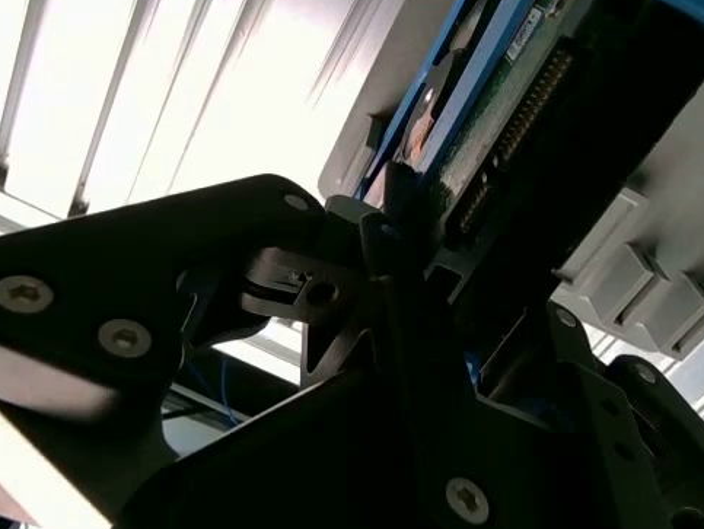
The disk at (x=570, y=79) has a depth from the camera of 3.8 inches.
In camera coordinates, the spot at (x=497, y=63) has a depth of 5.0 inches.
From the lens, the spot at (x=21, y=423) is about 2.8 inches away.
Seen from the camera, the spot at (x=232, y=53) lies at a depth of 9.9 inches.
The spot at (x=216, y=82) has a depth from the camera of 10.2 inches.
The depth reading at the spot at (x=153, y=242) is 3.5 inches.
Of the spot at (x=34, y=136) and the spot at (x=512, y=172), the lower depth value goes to the spot at (x=512, y=172).
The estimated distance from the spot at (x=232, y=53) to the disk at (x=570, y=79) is 7.4 inches.
